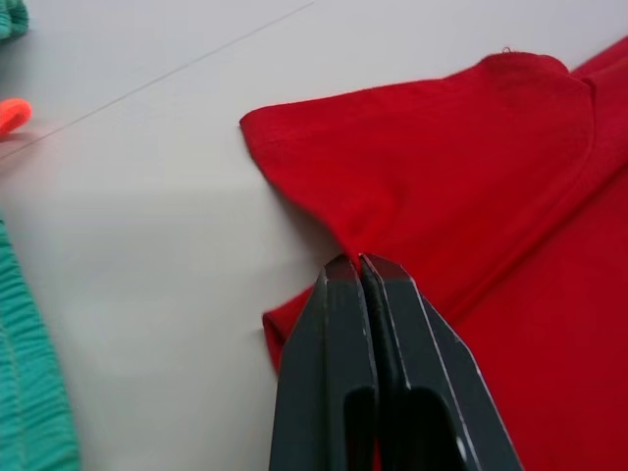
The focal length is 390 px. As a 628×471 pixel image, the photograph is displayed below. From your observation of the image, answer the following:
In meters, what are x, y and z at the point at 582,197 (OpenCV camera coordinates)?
(0.092, -0.013, 0.131)

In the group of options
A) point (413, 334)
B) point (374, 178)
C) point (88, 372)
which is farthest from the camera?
point (374, 178)

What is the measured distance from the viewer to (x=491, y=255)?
0.112 m

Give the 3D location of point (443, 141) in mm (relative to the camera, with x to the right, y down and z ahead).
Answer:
(47, -34, 142)

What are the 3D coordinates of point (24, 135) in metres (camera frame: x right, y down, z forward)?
(-0.117, -0.040, 0.154)

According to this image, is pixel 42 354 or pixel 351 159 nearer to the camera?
pixel 42 354

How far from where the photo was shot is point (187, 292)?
111 mm

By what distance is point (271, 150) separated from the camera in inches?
5.42

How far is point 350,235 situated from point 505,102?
10.1cm

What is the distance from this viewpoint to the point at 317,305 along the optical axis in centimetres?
7.0

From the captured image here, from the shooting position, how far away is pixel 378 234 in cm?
11.1

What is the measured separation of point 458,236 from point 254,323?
2.53 inches

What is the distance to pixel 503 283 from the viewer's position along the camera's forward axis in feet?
0.376

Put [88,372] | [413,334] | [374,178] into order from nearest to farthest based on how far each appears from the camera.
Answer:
[413,334]
[88,372]
[374,178]

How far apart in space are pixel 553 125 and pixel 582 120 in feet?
0.039

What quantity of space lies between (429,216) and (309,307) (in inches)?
2.40

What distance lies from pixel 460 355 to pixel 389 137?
9.7 centimetres

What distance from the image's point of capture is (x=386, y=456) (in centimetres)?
6.3

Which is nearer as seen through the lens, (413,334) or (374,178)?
(413,334)

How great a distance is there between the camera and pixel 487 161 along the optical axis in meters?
0.136

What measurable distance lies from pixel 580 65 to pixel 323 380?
21.0 centimetres

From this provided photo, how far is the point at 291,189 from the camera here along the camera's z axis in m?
0.129

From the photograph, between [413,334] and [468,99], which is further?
[468,99]
